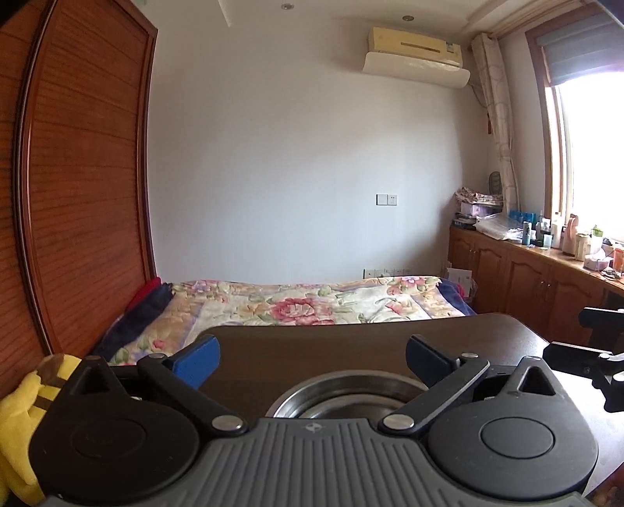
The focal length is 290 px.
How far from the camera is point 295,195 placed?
205.5 cm

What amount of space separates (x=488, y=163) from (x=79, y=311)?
2780 millimetres

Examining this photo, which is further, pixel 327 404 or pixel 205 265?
pixel 205 265

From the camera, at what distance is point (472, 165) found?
204.7 cm

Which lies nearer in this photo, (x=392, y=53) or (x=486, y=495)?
(x=486, y=495)

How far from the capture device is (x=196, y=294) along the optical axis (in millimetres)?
1261

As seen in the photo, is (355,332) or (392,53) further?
(392,53)

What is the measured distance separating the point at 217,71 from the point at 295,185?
44.25 inches

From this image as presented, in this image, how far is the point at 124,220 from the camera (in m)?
0.963

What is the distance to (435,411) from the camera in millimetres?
65

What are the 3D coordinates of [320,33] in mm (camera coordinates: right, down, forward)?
(29, -1862, 1698)

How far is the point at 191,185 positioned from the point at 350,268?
1367 millimetres

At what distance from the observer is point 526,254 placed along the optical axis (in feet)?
4.340

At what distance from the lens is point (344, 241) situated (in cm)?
217.1

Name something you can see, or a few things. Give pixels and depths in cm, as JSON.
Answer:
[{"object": "steel bowl", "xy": [347, 397], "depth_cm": 26.7}, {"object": "dark table", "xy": [350, 343], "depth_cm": 48.5}]

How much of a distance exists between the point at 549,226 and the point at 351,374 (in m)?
1.856

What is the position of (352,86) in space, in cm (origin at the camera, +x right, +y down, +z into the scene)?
(26.9, -139.0, 184.8)

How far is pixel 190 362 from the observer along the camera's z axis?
0.370ft
